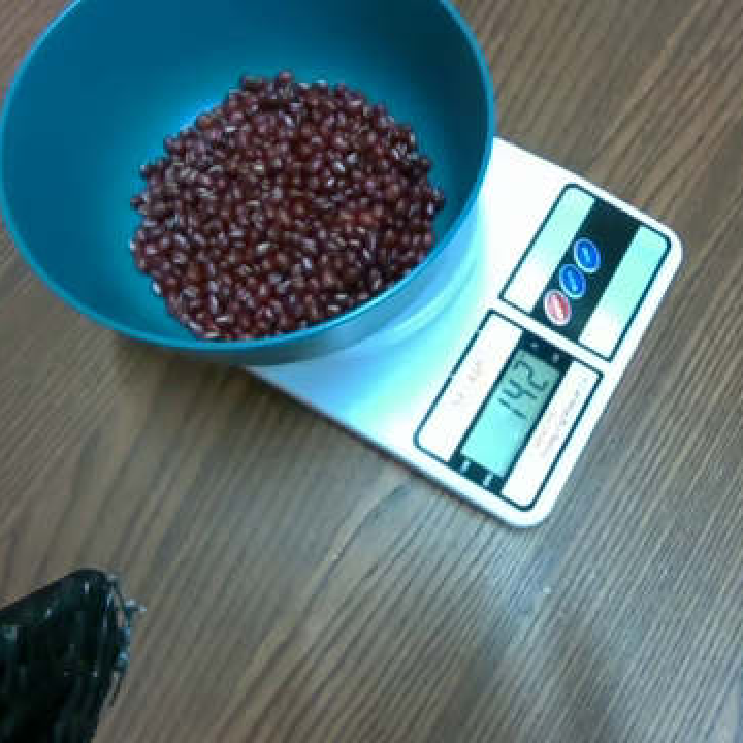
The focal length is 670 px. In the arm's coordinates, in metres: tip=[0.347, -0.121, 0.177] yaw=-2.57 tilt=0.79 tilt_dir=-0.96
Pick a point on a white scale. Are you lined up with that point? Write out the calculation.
White scale: pixel (473, 389)
Going straight down, the gripper lands at: (460, 609)
Gap right in the image ≈ 0.006 m
Gap up in the image ≈ 0.087 m
Image right, in the arm's axes = (cos(yaw), sin(yaw)) = (cos(-2.57), sin(-2.57)) = (-0.841, -0.541)
Image up, in the arm's axes = (-sin(yaw), cos(yaw)) = (0.541, -0.841)
Move = gap right × image right + gap up × image up = 0.006 × (-0.841, -0.541) + 0.087 × (0.541, -0.841) = (0.042, -0.076) m
New position = tip + move = (0.347, -0.121) + (0.042, -0.076) = (0.389, -0.197) m
Distance to move = √(0.042² + (-0.076)²) = 0.087 m
Lined up (within 0.02 m)? 0.087 ≥ 0.02, so no
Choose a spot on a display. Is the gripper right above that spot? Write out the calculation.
Display: pixel (506, 422)
Going straight down, the gripper lands at: (460, 609)
Gap right in the image ≈ 0.020 m
Gap up in the image ≈ 0.073 m
Image right, in the arm's axes = (cos(yaw), sin(yaw)) = (cos(-2.57), sin(-2.57)) = (-0.841, -0.541)
Image up, in the arm's axes = (-sin(yaw), cos(yaw)) = (0.541, -0.841)
Move = gap right × image right + gap up × image up = 0.020 × (-0.841, -0.541) + 0.073 × (0.541, -0.841) = (0.023, -0.072) m
New position = tip + move = (0.347, -0.121) + (0.023, -0.072) = (0.370, -0.193) m
Distance to move = √(0.023² + (-0.072)²) = 0.076 m
Lined up (within 0.02 m)? 0.076 ≥ 0.02, so no
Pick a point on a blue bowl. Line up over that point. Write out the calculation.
Blue bowl: pixel (135, 62)
Going straight down, the gripper lands at: (460, 609)
Gap right in the image ≈ -0.128 m
Gap up in the image ≈ 0.202 m
Image right, in the arm's axes = (cos(yaw), sin(yaw)) = (cos(-2.57), sin(-2.57)) = (-0.841, -0.541)
Image up, in the arm's axes = (-sin(yaw), cos(yaw)) = (0.541, -0.841)
Move = gap right × image right + gap up × image up = -0.128 × (-0.841, -0.541) + 0.202 × (0.541, -0.841) = (0.217, -0.101) m
New position = tip + move = (0.347, -0.121) + (0.217, -0.101) = (0.564, -0.222) m
Distance to move = √(0.217² + (-0.101)²) = 0.239 m
Lined up already (within 0.02 m)? 0.239 ≥ 0.02, so no
